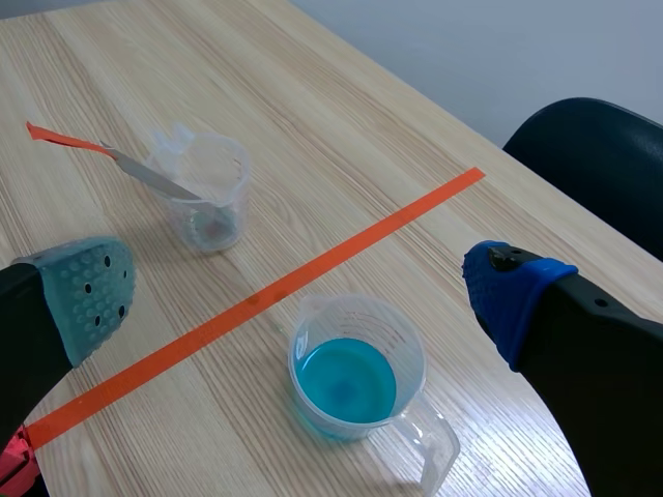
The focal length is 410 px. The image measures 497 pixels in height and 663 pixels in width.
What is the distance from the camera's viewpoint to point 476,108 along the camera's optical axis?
3.554 ft

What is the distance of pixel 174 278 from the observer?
1.283 ft

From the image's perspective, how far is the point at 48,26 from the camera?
0.64 meters

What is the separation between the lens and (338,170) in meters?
0.50

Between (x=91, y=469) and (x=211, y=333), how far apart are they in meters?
0.13

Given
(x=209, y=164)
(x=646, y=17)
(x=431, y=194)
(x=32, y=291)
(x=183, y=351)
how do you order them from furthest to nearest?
(x=646, y=17), (x=431, y=194), (x=209, y=164), (x=183, y=351), (x=32, y=291)

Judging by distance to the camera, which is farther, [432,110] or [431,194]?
[432,110]

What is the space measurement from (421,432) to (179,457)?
0.618ft

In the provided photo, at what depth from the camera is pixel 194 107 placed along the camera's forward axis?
0.55m

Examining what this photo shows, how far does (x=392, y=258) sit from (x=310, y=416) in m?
0.19

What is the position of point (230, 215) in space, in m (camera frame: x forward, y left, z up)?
(0.368, 0.097, 0.028)

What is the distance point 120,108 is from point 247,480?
48.5 cm

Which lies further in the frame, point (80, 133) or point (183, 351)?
point (80, 133)

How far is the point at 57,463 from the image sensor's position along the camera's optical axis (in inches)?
11.42

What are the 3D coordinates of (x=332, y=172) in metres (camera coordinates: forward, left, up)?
(0.502, 0.007, 0.091)

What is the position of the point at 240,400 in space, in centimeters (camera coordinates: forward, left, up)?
(33.0, 7.9, -12.6)

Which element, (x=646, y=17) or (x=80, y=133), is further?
(x=646, y=17)

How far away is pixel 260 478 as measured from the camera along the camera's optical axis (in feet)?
0.98

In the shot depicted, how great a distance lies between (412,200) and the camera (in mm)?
487

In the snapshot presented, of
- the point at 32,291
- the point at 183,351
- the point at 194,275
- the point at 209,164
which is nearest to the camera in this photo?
the point at 32,291

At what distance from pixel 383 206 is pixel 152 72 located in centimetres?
40.3

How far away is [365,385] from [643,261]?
0.37 metres

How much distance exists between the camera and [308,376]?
0.32m
